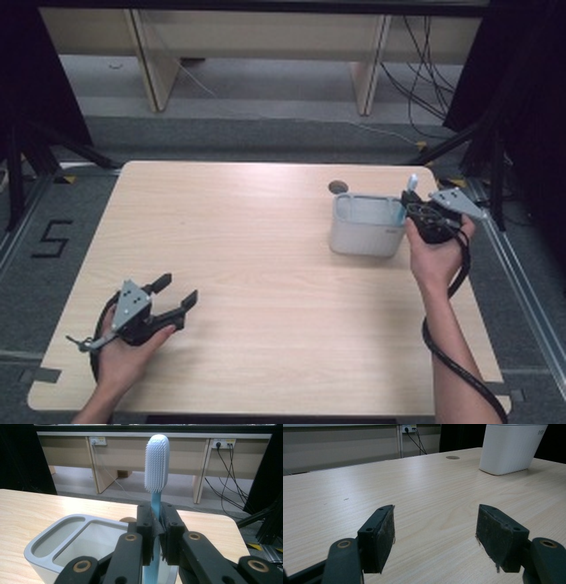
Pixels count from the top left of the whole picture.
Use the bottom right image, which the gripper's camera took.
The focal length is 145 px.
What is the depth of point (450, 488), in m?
0.294
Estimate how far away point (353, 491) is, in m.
0.277
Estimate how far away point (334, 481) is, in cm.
32.0
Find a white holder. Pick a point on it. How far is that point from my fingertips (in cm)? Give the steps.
Where the fingertips would meet: pixel (437, 512), depth ≈ 11.2 cm
White holder: pixel (512, 446), depth ≈ 32.0 cm
Ahead = object depth − fingertip depth = 32.0 − 11.2 = 20.8 cm
Right of the fingertips ≈ 18.7 cm
Down from the fingertips ≈ -13.3 cm
Total distance = √(ahead² + right² + down²) = √(20.8² + 18.7² + (-13.3)²) = 31.0 cm
